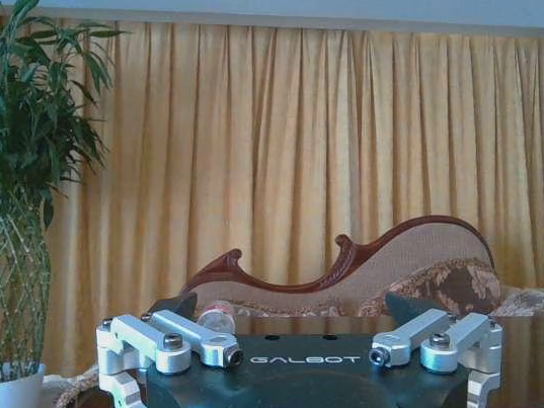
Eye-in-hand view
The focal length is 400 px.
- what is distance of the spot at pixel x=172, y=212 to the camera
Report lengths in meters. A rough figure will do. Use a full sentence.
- The image puts the spot at pixel x=172, y=212 at a depth of 2.6m.
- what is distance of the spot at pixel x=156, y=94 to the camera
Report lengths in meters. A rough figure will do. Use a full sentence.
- The image puts the spot at pixel x=156, y=94 at a depth of 2.6m.
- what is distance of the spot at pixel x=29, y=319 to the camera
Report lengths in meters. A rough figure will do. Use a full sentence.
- The image puts the spot at pixel x=29, y=319 at a depth of 1.9m.
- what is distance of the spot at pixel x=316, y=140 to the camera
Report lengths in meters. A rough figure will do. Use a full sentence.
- The image puts the spot at pixel x=316, y=140 at a depth of 2.6m.
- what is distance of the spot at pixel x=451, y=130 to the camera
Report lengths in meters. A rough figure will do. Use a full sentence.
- The image puts the spot at pixel x=451, y=130 at a depth of 2.7m.
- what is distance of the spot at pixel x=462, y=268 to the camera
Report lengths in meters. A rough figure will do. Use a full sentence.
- The image puts the spot at pixel x=462, y=268 at a depth of 1.8m.
